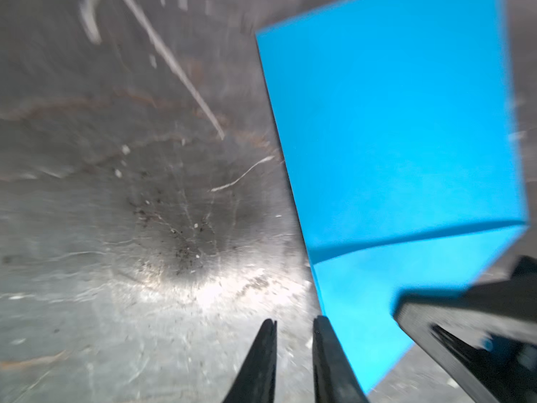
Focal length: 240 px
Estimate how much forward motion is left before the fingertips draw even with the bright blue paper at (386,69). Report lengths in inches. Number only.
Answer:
2.4
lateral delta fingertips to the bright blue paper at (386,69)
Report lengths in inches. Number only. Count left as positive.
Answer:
-1.7
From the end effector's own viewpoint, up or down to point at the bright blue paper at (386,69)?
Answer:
up
